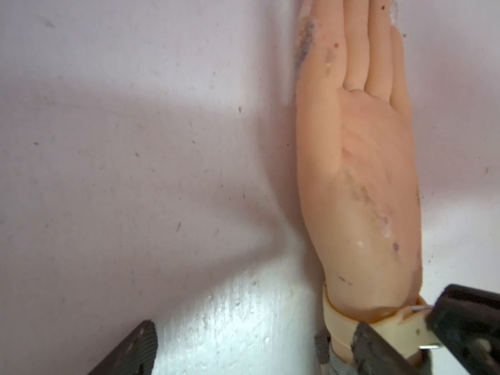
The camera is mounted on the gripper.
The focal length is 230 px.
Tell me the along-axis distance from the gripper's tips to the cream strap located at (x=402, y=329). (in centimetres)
1.3cm
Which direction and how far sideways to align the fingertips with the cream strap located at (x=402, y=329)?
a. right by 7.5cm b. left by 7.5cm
a
